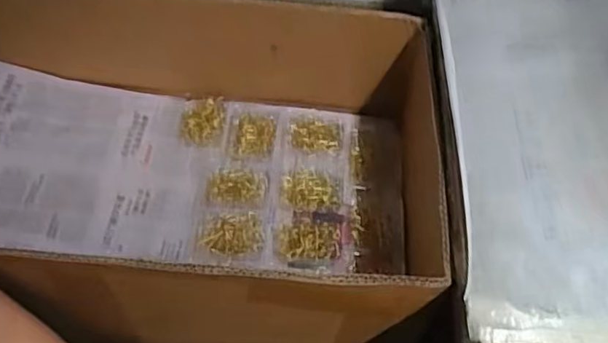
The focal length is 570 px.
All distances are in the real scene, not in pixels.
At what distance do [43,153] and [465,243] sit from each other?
1.610ft

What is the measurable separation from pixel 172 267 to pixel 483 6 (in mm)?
419

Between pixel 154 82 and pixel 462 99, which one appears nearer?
pixel 462 99

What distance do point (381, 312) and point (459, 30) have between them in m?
0.298

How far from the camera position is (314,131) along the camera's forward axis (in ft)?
2.307

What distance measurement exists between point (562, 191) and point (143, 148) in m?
0.468

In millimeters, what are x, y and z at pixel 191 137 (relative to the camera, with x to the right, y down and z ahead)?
(-138, -42, 699)

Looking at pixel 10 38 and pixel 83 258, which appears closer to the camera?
pixel 83 258

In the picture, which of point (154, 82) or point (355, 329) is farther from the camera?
point (154, 82)

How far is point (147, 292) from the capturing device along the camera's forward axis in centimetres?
47.5

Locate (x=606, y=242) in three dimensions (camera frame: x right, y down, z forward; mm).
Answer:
(236, 56, 443)

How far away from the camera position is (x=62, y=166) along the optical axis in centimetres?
65.8

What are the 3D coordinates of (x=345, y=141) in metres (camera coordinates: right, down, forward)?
(0.051, -0.037, 0.704)

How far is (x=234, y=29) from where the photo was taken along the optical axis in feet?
2.148

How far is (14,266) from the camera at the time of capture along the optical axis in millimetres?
444

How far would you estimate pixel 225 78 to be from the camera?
0.721 meters

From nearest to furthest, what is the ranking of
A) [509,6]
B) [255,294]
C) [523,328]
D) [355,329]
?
[523,328] < [255,294] < [355,329] < [509,6]

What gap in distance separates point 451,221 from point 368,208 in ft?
0.602

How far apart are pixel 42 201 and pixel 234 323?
27.1 cm

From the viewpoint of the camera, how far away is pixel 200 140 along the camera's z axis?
0.698 meters

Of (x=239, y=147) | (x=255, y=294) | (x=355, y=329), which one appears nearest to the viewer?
(x=255, y=294)

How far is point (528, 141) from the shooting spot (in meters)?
0.503

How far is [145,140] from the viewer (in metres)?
0.698
